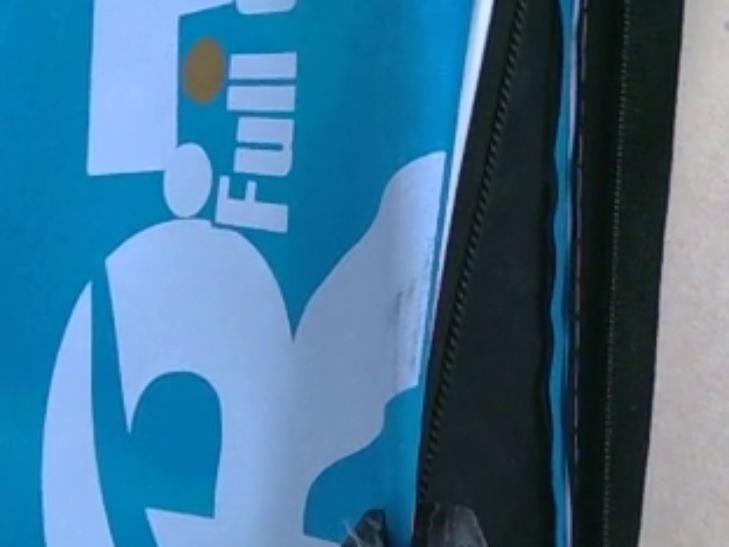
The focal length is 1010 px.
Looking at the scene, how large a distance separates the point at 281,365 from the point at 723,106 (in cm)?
14.9

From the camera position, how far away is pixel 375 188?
0.489 ft

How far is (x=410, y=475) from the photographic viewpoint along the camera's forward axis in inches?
5.05

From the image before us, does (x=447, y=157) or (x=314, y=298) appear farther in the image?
(x=314, y=298)

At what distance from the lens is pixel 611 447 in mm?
246

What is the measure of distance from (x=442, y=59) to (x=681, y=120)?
130mm

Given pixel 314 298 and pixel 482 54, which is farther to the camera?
pixel 314 298

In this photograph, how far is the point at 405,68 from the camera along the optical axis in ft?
0.485

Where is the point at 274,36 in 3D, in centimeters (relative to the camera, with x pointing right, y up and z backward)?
(-1.5, 4.0, -17.8)

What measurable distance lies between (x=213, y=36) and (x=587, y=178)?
0.331ft

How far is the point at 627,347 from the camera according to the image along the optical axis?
0.247 meters

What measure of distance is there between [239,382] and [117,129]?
68mm

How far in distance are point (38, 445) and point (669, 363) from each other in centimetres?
14.9

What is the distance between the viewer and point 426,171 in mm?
140

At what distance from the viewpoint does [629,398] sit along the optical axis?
24.7 centimetres

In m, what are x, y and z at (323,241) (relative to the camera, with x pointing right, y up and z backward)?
(-0.006, 0.005, -0.158)

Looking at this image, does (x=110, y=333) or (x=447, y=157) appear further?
(x=110, y=333)

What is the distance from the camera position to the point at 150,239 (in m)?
0.197

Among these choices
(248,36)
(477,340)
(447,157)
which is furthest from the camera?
(477,340)

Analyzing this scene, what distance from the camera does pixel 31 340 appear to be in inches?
8.60

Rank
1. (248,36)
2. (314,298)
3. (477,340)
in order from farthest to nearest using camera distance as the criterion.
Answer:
(477,340) > (248,36) > (314,298)

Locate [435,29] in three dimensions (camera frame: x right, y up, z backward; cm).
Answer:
(1.0, 3.4, -14.4)
